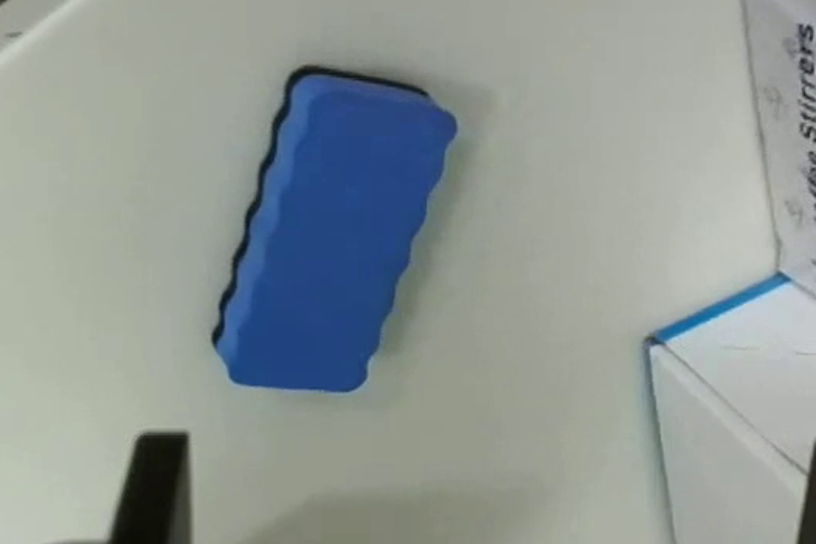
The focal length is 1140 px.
Question: Not the length, the width: how wide is the duster @ (343, 228) (millimetres)? Number only.
Answer: 56

Question: longest dimension the duster @ (343, 228)
Answer in millimetres. Number only.
Answer: 109

Question: Which one is closer to the lens, the duster @ (343, 228) or the open white carton @ (739, 518), in this image?
Answer: duster

